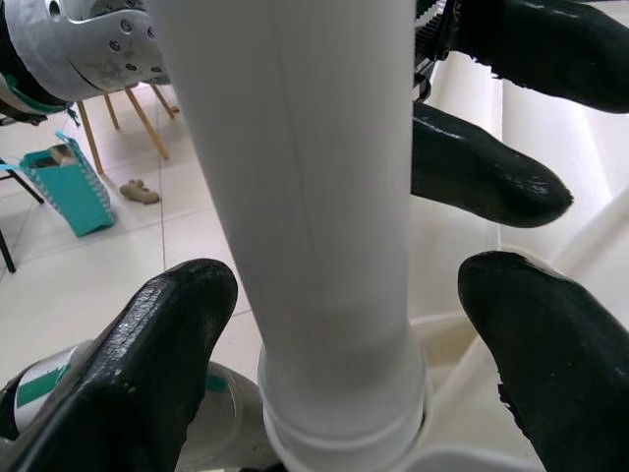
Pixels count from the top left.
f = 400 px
Query: Report the depth value at point [275, 398].
Result: 110 millimeters
Query: Report the depth value at point [241, 207].
Result: 73 millimeters
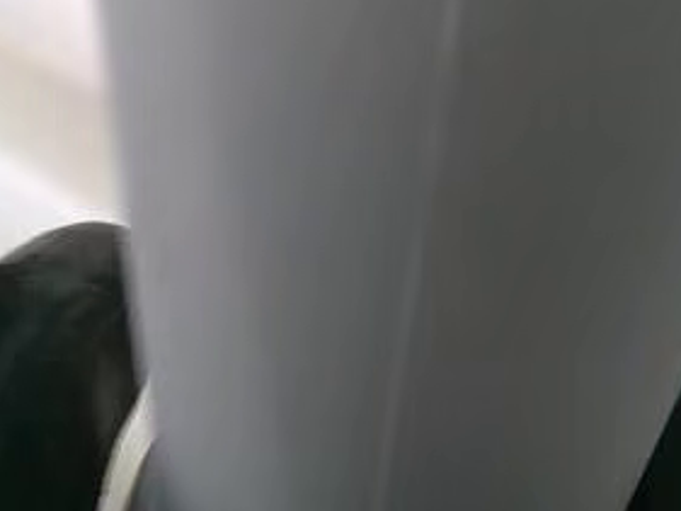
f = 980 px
Query: Report the depth value at point [679, 316].
Result: 65 millimeters
Query: Report the depth value at point [245, 449].
Result: 67 millimeters
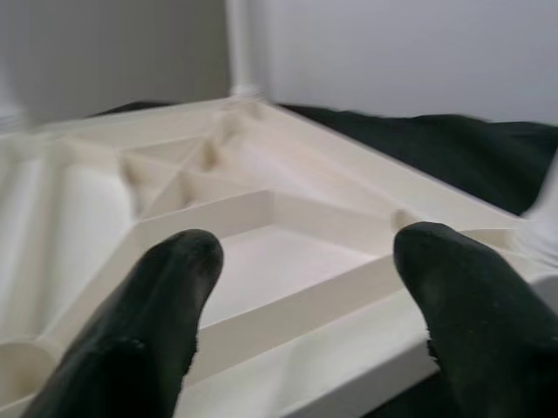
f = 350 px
Query: Report the depth value at point [276, 348].
Result: 159 millimeters
Query: Report the depth value at point [189, 253].
Result: 82 millimeters
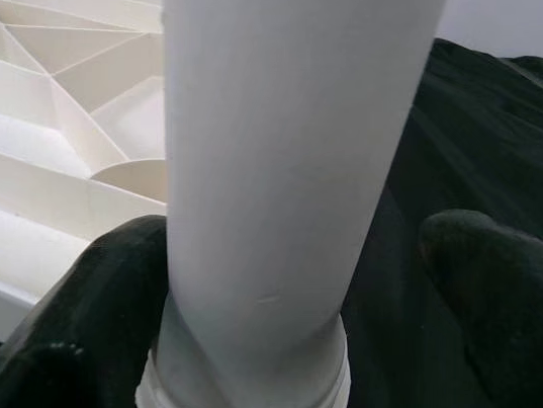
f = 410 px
Query: Report the depth value at the leg near [290, 153].
Result: 54 millimeters
Query: Report the depth value at point [516, 307].
Result: 67 millimeters
